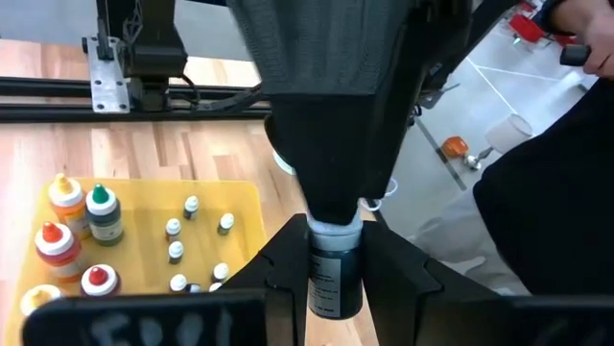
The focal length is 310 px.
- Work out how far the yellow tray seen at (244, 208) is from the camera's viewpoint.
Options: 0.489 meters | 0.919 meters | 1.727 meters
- 0.489 meters
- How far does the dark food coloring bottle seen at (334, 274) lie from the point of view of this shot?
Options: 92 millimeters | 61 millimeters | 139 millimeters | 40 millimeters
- 92 millimeters
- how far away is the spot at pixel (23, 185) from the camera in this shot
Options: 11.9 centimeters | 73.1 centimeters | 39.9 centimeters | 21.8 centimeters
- 39.9 centimeters
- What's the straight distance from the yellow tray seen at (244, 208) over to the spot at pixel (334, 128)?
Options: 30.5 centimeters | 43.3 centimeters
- 43.3 centimeters
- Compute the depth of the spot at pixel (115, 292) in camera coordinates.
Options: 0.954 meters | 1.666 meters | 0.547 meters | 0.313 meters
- 0.313 meters
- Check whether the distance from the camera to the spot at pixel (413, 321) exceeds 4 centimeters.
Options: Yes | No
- Yes
